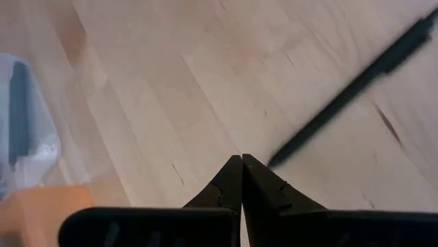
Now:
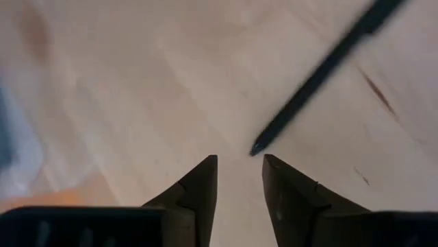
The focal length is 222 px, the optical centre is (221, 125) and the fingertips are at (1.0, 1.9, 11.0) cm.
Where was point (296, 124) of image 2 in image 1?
[311, 147]
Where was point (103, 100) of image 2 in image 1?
[128, 102]
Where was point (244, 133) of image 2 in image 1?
[259, 148]
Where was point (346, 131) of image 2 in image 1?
[357, 157]
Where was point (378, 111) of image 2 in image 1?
[388, 142]
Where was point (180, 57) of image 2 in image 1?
[205, 72]
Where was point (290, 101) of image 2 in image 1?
[307, 124]
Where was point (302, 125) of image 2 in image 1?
[317, 148]
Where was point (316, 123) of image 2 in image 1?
[330, 147]
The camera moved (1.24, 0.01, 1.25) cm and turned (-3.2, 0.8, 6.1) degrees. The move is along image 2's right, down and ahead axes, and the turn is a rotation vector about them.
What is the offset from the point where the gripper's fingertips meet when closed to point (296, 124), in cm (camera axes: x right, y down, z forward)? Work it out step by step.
Match in image 1: (311, 147)
Lens distortion: small
Without the rotation = (311, 147) rotated by (3.2, -0.8, -6.1) degrees = (308, 125)
Parallax in x = 308 - 296 = 12 px
Pixels from centre = 308 - 221 = 87 px
Depth = (focal length · move right - pixels from centre · move ahead) / parallax = (222 · 1.24 - 87 · 1.25) / 12 = (275.28 - 108.75) / 12 = 166.53 / 12 = 13.9 cm
Right of the camera = (x - centre x) · depth / focal length = (296 - 221) · 13.9 / 222 = 4.7 cm
Down from the camera = (y - centre y) · depth / focal length = (124 - 125) · 13.9 / 222 = -0.1 cm
Offset = (right, down, depth) - fingertips = (4.7, -0.1, 13.9) - (1.0, 1.9, 11.0) = (3.7, -2.0, 2.9) cm
Would the fingertips close on that exact spot? no
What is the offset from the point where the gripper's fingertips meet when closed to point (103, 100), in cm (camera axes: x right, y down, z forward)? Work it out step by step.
Match in image 1: (128, 102)
Lens distortion: small
Without the rotation = (128, 102) rotated by (3.2, -0.8, -6.1) degrees = (121, 100)
Parallax in x = 121 - 103 = 18 px
Pixels from centre = 121 - 221 = -100 px
Depth = (focal length · move right - pixels from centre · move ahead) / parallax = (222 · 1.24 - (-100) · 1.25) / 18 = (275.28 - (-125)) / 18 = 400.28 / 18 = 22.2 cm
Right of the camera = (x - centre x) · depth / focal length = (103 - 221) · 22.2 / 222 = -11.8 cm
Down from the camera = (y - centre y) · depth / focal length = (100 - 125) · 22.2 / 222 = -2.5 cm
Offset = (right, down, depth) - fingertips = (-11.8, -2.5, 22.2) - (1.0, 1.9, 11.0) = (-12.8, -4.4, 11.2) cm
Would the fingertips close on that exact spot? no
